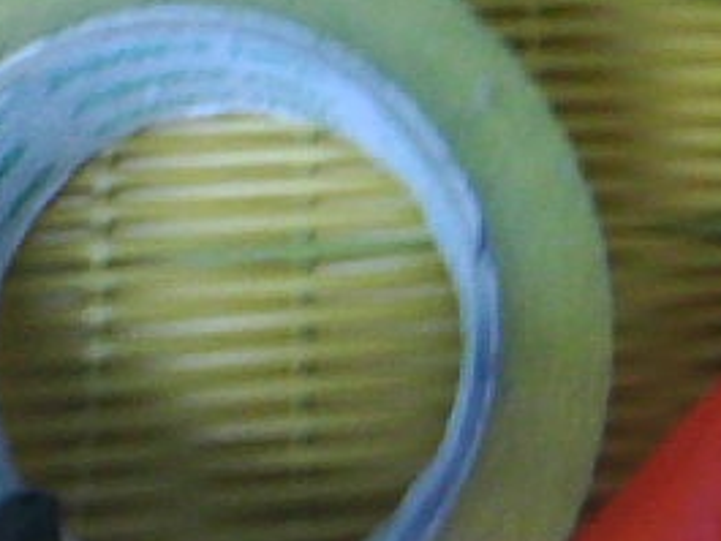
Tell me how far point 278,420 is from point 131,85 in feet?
0.203

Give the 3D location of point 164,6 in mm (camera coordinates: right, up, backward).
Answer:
(-26, 35, -175)

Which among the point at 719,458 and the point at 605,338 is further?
the point at 719,458

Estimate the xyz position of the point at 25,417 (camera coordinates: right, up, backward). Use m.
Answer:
(-0.054, -0.023, -0.219)

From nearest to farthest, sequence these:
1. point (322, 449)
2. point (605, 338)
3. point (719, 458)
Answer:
1. point (605, 338)
2. point (719, 458)
3. point (322, 449)

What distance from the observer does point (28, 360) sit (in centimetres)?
22.0

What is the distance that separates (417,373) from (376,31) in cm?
6.6

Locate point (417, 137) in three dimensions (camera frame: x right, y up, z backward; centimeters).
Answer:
(0.7, 1.7, -17.3)

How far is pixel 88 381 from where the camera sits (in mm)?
220

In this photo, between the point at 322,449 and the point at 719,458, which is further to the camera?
the point at 322,449

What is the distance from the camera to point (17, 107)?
17.9 centimetres

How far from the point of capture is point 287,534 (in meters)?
0.216

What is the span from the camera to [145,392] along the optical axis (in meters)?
0.220

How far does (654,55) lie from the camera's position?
0.732 feet

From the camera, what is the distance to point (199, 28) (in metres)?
0.178

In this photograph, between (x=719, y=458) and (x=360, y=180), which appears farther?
(x=360, y=180)

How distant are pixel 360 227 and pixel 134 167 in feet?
0.127

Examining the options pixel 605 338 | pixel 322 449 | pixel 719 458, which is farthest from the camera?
pixel 322 449

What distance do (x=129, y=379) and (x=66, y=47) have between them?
2.52 inches

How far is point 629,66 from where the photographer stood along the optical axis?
8.78 inches

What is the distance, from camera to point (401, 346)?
0.220 m

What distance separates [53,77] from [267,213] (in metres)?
0.053
